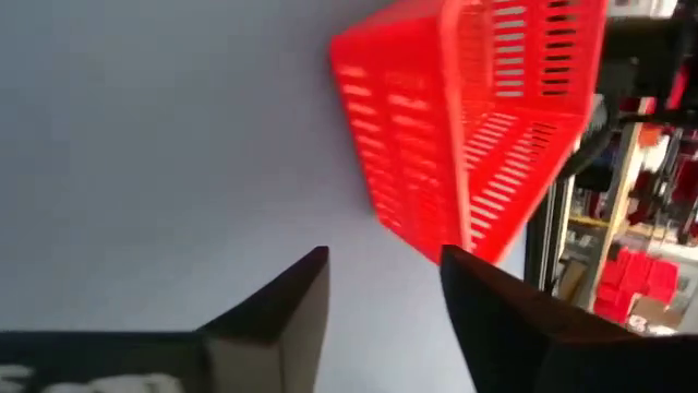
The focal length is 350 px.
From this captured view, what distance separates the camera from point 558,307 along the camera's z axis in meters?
0.07

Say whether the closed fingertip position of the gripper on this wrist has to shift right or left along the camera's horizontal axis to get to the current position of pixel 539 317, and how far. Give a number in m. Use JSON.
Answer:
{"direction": "right", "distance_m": 0.023}

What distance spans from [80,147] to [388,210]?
0.13 metres

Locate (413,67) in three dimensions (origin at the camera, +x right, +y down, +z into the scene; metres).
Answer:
(0.018, -0.038, 0.105)

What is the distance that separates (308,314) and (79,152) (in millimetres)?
66

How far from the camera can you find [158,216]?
0.336 ft

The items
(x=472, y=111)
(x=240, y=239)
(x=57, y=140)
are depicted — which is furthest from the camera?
(x=472, y=111)

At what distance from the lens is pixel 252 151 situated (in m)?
0.12

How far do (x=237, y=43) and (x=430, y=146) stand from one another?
0.233 ft

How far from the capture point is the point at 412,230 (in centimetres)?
16.9

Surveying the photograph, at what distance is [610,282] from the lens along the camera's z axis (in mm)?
2056

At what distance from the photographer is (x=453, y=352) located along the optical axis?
14.72 inches

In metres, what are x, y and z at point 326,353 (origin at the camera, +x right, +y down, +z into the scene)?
(-0.014, 0.084, 0.188)

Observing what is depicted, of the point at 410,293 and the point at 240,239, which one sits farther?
the point at 410,293

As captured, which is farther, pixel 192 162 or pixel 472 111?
pixel 472 111

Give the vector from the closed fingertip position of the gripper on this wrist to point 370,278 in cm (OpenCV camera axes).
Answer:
(0.0, 2.9, 9.5)

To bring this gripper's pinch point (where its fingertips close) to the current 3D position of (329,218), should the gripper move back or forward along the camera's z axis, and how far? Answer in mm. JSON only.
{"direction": "forward", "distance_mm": 53}

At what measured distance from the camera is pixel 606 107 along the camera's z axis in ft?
0.91

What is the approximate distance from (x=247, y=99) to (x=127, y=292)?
6.7cm

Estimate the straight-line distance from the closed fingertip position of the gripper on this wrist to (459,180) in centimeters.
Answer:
4.0

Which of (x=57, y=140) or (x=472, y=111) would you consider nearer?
(x=57, y=140)

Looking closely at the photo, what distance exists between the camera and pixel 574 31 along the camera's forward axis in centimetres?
19.6

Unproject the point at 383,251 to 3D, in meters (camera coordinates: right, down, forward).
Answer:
(0.018, 0.032, 0.207)

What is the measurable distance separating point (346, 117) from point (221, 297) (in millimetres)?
88

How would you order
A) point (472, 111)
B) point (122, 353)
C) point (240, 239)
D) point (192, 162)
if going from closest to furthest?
point (122, 353) < point (192, 162) < point (240, 239) < point (472, 111)

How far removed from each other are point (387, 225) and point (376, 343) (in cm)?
9.3

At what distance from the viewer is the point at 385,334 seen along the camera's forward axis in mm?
238
